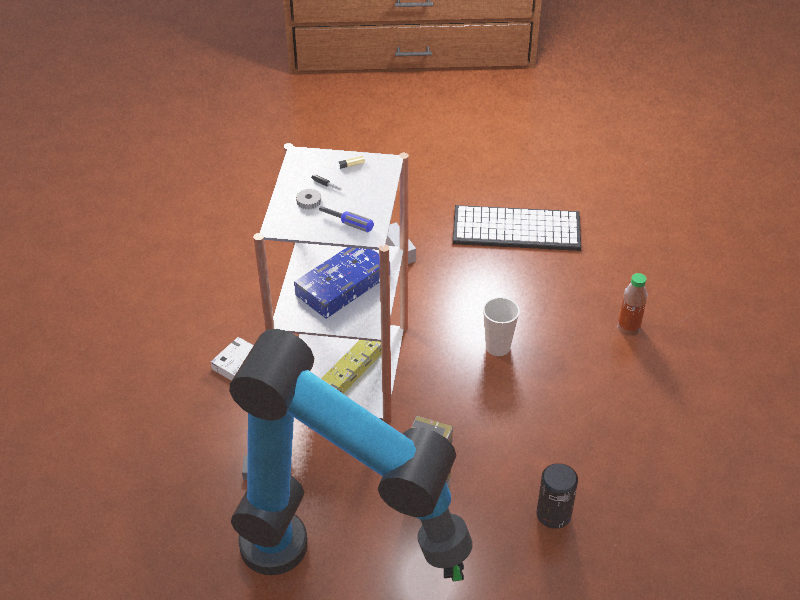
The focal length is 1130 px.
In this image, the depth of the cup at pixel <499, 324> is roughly 233 centimeters.
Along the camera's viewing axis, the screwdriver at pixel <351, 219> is 197 centimeters out.
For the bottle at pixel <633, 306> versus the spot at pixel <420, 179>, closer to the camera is the bottle at pixel <633, 306>.
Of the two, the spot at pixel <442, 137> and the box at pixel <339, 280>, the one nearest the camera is the box at pixel <339, 280>.
